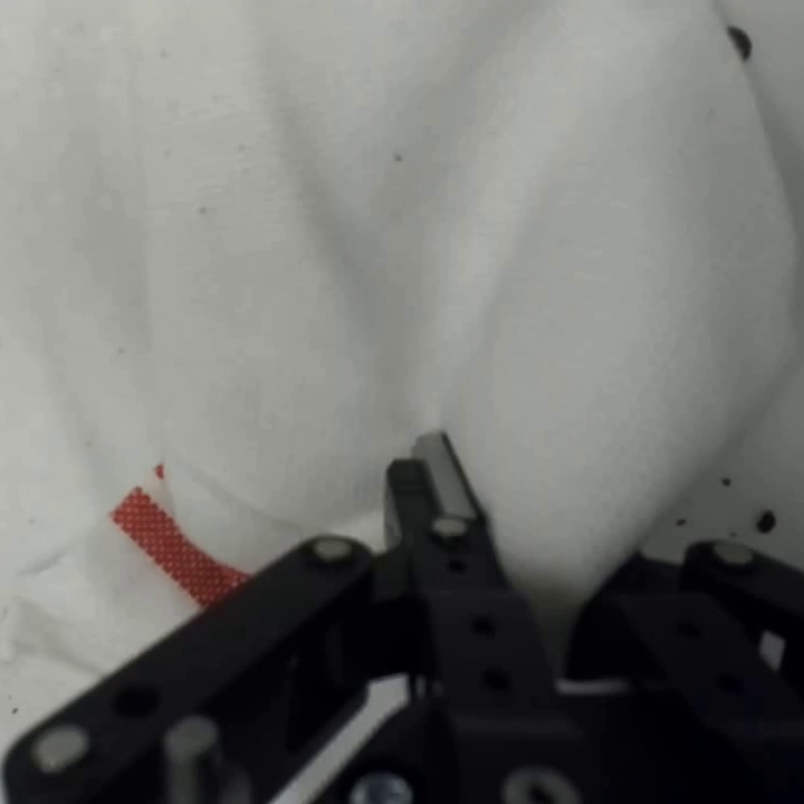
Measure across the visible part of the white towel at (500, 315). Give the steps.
Real size: about 12.7 cm
Endpoints: (146, 315), (790, 315)
Apparent size = 790 - 146 = 644 px
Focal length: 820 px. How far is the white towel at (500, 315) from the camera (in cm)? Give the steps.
Distance = focal length * real size / apparent size = 820 * 12.7 / 644 = 16.2 cm
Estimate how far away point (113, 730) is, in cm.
8.5
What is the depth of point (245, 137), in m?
0.168
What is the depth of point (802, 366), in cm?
16.2
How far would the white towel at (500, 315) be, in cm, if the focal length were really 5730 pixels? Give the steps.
Distance = focal length * real size / apparent size = 5730 * 12.7 / 644 = 113.0 cm
